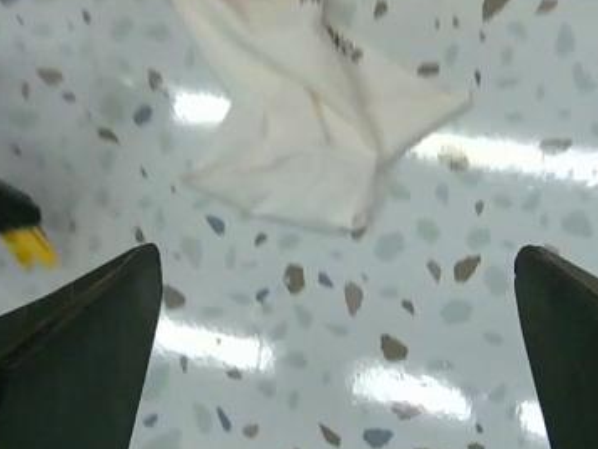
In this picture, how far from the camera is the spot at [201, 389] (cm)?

Maybe 45.4 centimetres.

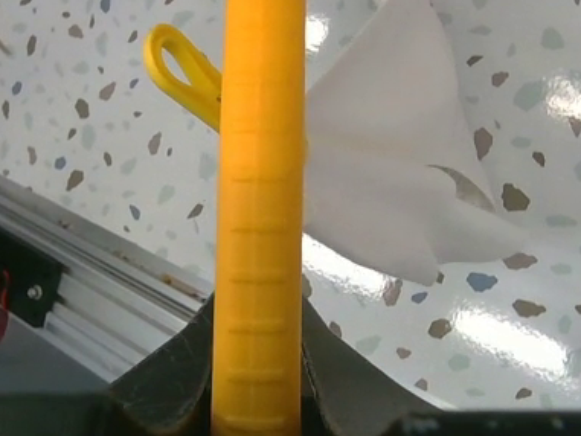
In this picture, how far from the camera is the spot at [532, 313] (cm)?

Maybe 38.1 centimetres.

